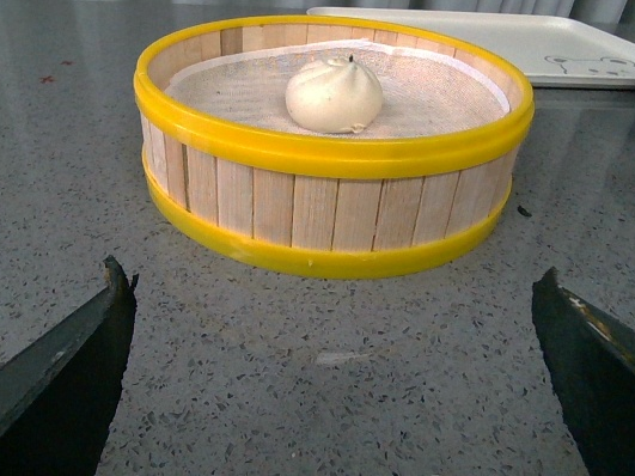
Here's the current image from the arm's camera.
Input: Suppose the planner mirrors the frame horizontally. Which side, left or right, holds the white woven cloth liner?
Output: left
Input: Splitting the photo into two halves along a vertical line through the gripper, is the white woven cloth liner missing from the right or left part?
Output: left
